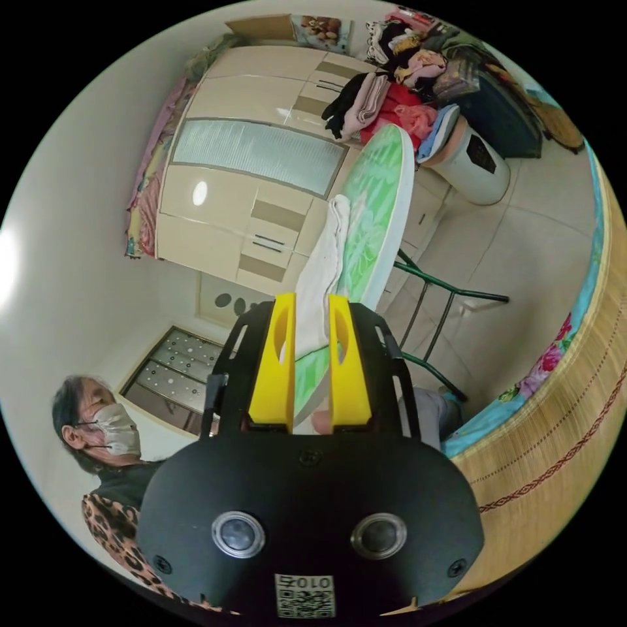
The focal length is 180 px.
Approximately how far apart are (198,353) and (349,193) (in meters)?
2.949

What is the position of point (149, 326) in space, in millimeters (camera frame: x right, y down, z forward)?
(-2804, 123, 2369)

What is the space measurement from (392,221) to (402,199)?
36 mm

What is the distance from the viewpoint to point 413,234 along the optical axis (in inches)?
52.20

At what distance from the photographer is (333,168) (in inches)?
42.57

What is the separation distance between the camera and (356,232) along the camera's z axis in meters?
0.292

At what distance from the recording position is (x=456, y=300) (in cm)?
98.8

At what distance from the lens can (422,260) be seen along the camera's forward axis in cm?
142.7

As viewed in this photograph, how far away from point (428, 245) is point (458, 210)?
42.8 centimetres

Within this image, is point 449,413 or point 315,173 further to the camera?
point 315,173

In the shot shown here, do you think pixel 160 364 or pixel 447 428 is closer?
pixel 447 428

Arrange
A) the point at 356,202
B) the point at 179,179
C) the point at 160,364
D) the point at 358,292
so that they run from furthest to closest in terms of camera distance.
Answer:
the point at 160,364
the point at 179,179
the point at 356,202
the point at 358,292

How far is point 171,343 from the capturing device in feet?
7.939

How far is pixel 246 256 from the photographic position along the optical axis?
59.23 inches

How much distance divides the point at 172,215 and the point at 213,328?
203.7 centimetres

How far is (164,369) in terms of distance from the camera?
80.97 inches

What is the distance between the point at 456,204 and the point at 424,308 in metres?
0.956

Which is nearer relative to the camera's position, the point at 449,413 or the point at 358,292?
the point at 358,292

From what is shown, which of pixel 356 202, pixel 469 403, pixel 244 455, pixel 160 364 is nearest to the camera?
pixel 244 455

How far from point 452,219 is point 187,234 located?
2.350 metres

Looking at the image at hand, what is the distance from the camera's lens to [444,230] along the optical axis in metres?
1.193

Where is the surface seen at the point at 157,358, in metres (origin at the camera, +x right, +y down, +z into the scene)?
(-2.352, 0.579, 2.115)

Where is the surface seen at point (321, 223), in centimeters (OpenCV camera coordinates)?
(5.5, -75.4, 132.3)
